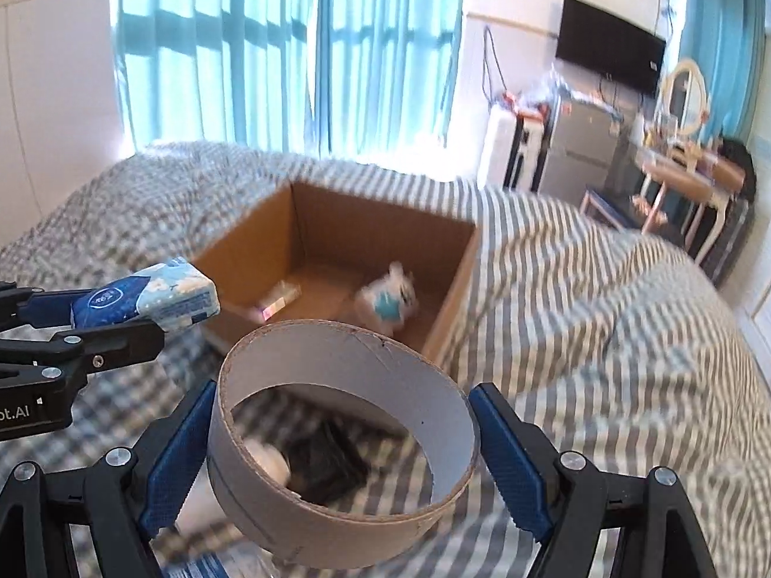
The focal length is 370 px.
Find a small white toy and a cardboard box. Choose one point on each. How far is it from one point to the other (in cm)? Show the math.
Small white toy: pixel (387, 301), depth ≈ 35.0 cm
Cardboard box: pixel (312, 237), depth ≈ 44.2 cm
Gap in the image plane ≈ 11.0 cm
Depth gap = 44.2 − 35.0 = 9.2 cm
Total distance = √(gap in the image plane² + depth gap²) = √(11.0² + 9.2²) = 14.3 cm
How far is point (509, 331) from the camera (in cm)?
35.9
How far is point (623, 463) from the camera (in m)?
0.18
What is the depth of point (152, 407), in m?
0.28
